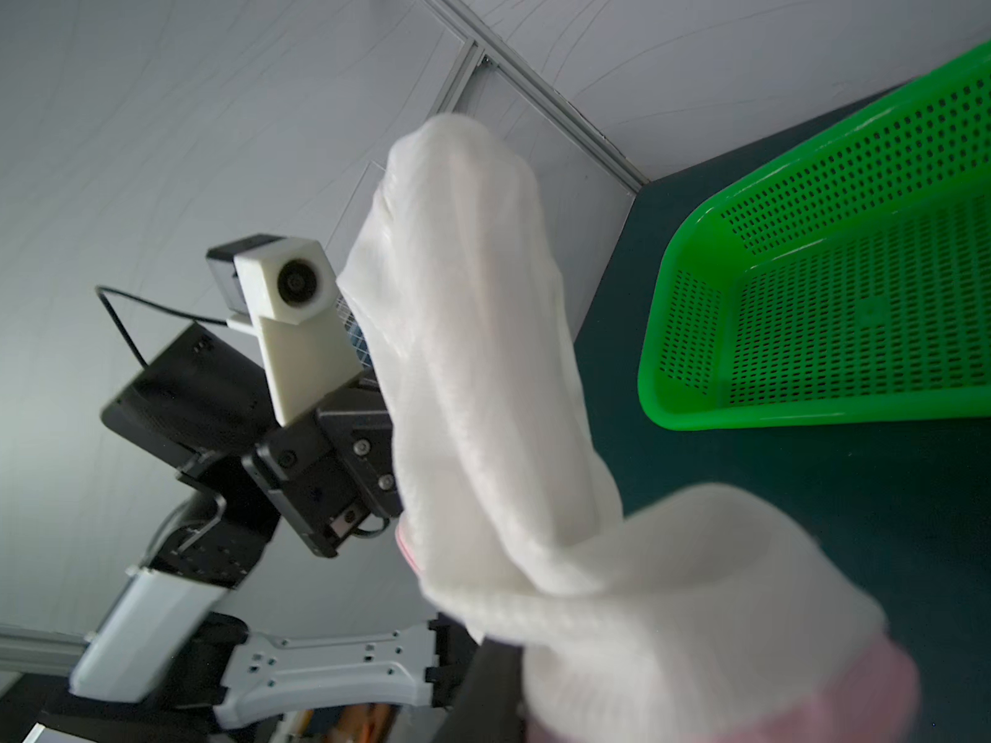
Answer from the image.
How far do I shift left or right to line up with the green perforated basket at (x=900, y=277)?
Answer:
0.312 m to the right
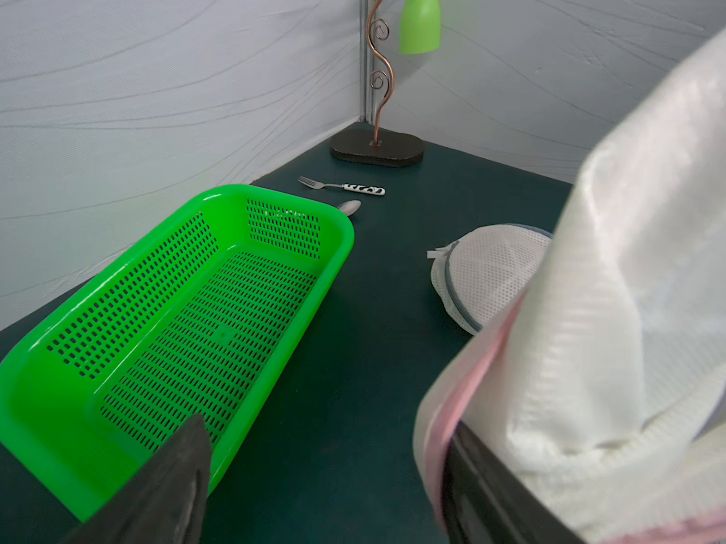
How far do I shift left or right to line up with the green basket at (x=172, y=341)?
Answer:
0.197 m to the left
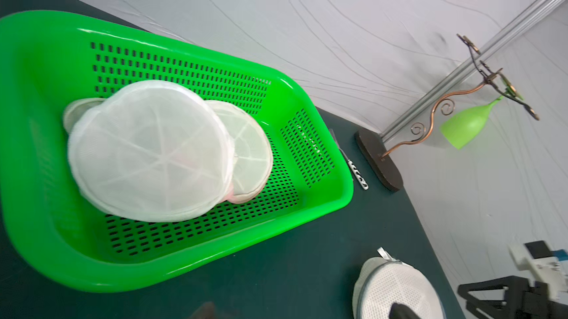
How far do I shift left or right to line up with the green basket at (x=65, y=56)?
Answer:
0.240 m to the left
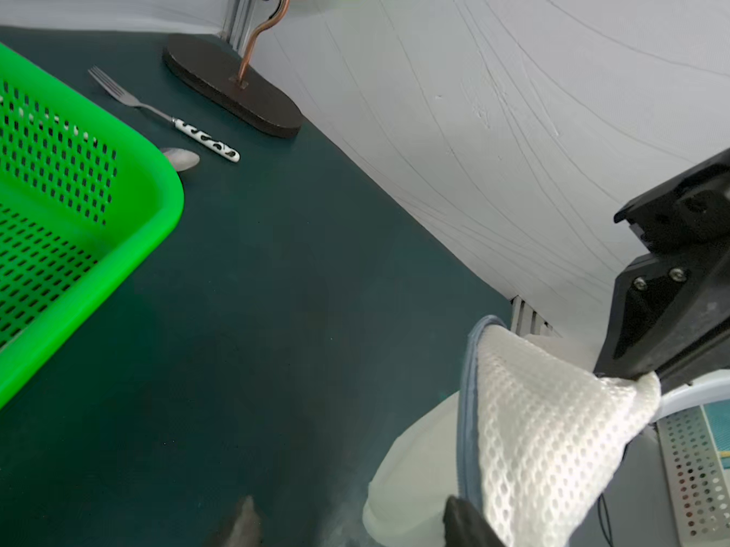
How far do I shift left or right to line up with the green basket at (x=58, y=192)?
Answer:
0.243 m to the left
